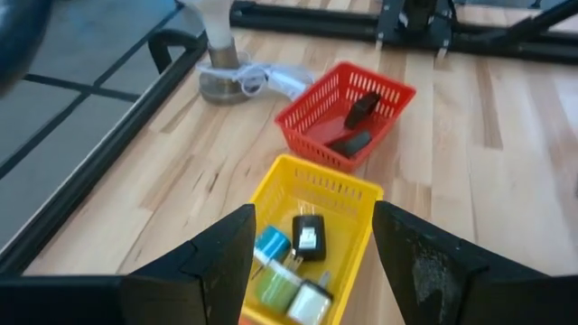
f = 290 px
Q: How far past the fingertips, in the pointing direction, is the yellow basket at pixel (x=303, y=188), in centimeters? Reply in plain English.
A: Projected onto the approach axis, the distance from the fingertips to the yellow basket at pixel (x=303, y=188) comes to 19.9 centimeters.
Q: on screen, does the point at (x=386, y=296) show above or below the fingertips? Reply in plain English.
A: In the image, the point at (x=386, y=296) is below the fingertips.
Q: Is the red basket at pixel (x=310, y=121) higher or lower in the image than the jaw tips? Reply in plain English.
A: In the image, the red basket at pixel (x=310, y=121) appears higher than the jaw tips.
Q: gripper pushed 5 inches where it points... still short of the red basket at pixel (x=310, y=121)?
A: Yep.
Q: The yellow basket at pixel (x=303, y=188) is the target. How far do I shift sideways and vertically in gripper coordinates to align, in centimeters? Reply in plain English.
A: To center the yellow basket at pixel (x=303, y=188) on the tool axis, the gripper moves 0.3 centimeters to the right and 7.9 centimeters down.
